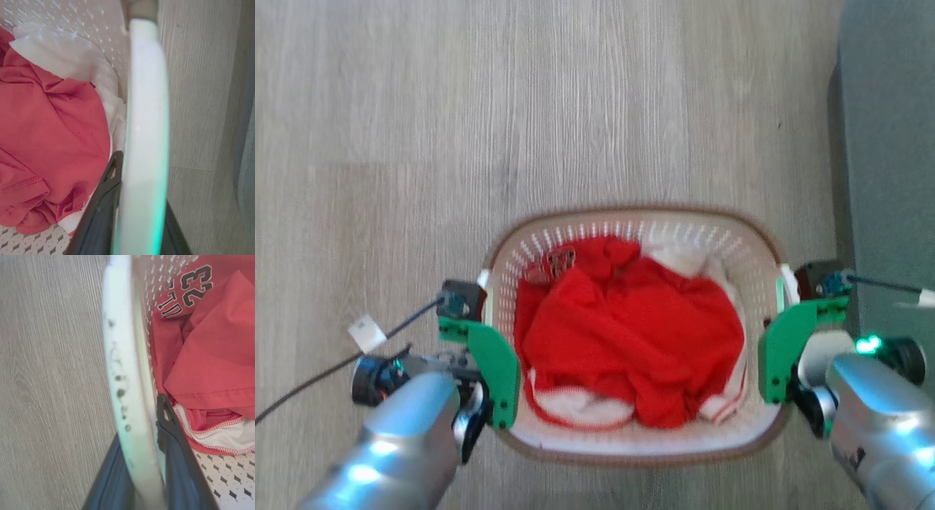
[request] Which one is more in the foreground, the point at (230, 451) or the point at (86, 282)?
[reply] point at (230, 451)
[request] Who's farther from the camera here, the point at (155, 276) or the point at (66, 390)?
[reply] point at (66, 390)
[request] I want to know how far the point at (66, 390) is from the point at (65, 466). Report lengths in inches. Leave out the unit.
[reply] 6.4
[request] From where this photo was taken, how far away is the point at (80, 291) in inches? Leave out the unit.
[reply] 13.7
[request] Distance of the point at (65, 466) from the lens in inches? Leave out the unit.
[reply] 15.1
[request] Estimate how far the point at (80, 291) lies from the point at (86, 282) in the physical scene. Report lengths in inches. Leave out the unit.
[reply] 0.9
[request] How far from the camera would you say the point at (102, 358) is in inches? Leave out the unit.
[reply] 13.8
